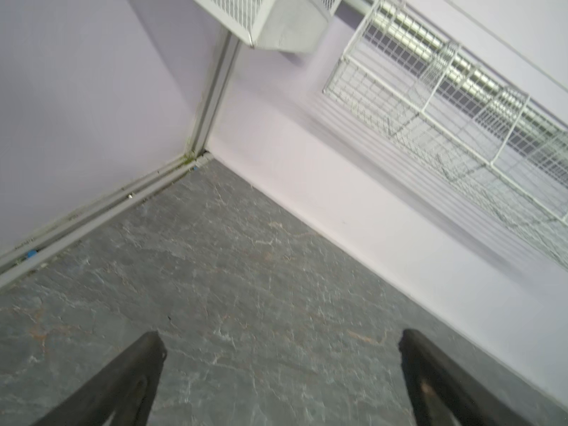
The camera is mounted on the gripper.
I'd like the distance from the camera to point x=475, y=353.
0.582 metres.
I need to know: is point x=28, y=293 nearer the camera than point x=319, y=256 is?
Yes.
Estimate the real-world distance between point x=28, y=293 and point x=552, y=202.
0.779 metres.
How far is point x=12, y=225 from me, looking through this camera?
0.268 metres.
